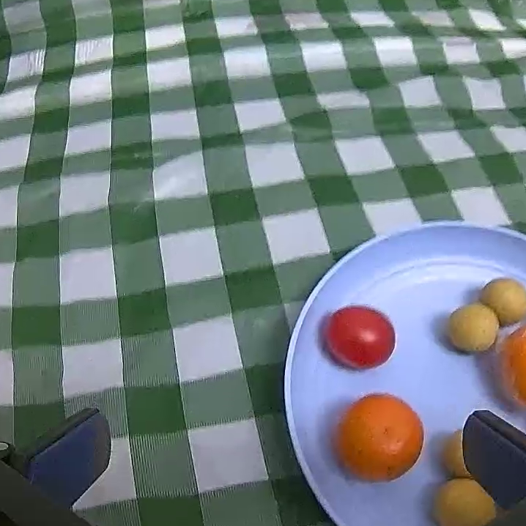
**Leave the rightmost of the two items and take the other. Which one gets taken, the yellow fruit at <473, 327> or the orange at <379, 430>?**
the orange

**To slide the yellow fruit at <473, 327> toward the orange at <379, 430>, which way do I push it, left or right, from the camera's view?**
left

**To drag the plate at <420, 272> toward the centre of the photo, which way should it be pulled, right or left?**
left

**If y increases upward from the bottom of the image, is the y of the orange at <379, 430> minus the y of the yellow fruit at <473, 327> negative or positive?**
negative

